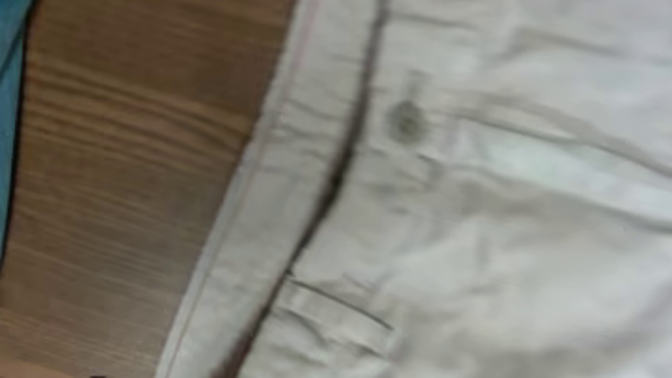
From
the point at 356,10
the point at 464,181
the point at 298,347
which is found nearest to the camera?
the point at 356,10

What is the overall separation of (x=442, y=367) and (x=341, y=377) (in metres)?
0.050

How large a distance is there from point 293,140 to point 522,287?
12.9 cm

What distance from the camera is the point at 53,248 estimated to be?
28.5cm

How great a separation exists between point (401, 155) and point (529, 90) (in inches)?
2.38

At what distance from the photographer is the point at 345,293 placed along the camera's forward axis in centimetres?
29.3

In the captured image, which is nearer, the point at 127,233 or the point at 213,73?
the point at 213,73

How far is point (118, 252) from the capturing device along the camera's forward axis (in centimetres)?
28.6

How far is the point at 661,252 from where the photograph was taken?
0.288 m

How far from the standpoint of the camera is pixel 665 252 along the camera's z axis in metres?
0.288

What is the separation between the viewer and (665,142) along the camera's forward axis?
10.75 inches

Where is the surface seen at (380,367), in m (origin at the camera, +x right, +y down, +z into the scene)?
(0.022, 0.090, 0.305)

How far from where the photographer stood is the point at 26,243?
284 mm

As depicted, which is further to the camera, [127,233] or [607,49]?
[127,233]

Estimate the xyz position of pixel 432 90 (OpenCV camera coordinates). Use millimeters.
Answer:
(41, -42, 265)

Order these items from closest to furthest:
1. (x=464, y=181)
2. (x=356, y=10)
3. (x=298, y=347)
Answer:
(x=356, y=10) < (x=464, y=181) < (x=298, y=347)

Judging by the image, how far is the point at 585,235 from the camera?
0.936 feet

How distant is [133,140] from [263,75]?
67 mm

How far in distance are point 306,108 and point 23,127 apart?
0.428ft

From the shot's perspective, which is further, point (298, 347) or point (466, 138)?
point (298, 347)

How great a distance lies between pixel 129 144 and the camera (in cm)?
27.0

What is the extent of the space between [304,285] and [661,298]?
6.62 inches

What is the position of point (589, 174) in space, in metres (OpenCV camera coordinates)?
(0.111, -0.006, 0.277)
